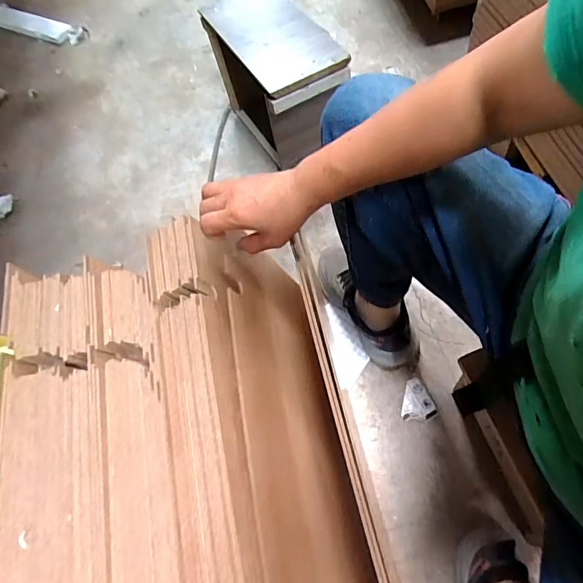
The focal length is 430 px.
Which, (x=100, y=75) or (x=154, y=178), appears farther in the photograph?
(x=100, y=75)

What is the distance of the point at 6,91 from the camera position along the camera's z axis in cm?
122.7

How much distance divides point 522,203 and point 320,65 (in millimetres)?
513

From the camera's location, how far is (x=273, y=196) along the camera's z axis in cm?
42.3

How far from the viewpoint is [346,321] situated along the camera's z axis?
81.6 cm

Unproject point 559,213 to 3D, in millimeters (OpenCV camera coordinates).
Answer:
(283, -83, 411)

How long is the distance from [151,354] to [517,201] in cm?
40.6

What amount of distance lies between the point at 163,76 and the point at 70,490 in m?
1.14

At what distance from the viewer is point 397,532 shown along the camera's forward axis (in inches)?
25.90

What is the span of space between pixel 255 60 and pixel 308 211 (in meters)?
0.49

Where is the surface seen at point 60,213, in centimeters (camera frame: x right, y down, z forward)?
(-51.3, -18.5, 105.7)

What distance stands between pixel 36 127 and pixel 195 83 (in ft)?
1.36

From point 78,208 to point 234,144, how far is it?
0.38m

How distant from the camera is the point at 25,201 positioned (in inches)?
43.56

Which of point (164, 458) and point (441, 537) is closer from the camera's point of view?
point (164, 458)

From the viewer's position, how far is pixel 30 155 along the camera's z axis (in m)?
1.16

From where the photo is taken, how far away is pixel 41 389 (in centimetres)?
45.8

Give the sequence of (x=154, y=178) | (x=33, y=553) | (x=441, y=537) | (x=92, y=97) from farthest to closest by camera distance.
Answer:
(x=92, y=97) → (x=154, y=178) → (x=441, y=537) → (x=33, y=553)

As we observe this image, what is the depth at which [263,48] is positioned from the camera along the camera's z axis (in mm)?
798

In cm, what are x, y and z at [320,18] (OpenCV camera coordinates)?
(9.2, -83.0, 123.5)

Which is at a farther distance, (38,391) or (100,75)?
(100,75)

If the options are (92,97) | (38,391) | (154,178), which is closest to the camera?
(38,391)

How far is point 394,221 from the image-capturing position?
45.1 centimetres
